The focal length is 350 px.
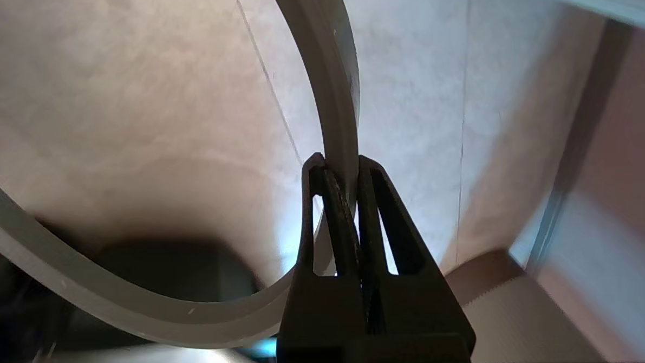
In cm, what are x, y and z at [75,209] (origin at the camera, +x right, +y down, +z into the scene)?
(-37.0, 4.2, 51.4)

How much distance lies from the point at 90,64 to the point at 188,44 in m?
0.11

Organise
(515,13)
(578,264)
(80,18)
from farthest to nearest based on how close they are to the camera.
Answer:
1. (578,264)
2. (515,13)
3. (80,18)

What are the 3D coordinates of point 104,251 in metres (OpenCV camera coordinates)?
(-0.363, 0.115, 0.572)

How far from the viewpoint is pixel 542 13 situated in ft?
1.77

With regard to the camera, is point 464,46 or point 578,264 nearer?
point 464,46

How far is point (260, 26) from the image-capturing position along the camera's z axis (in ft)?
1.41

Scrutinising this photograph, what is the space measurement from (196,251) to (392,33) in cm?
46.8

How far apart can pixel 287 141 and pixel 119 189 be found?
262mm

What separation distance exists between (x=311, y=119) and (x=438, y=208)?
0.40m

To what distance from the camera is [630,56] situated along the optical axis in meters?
0.59

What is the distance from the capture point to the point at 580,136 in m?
0.72

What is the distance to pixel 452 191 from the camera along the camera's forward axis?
2.489 ft

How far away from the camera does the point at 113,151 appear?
1.561 feet

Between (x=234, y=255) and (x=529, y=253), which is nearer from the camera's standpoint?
(x=234, y=255)

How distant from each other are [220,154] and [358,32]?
10.56 inches

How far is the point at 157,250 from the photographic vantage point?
0.58 m

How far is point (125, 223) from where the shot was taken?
1.830 ft

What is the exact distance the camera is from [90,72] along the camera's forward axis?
0.40 metres

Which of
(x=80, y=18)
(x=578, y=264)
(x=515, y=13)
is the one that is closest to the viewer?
(x=80, y=18)

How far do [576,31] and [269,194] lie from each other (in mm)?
590

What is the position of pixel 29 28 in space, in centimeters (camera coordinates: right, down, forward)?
(-30.6, -16.0, 35.7)

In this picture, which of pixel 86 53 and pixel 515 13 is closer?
pixel 86 53
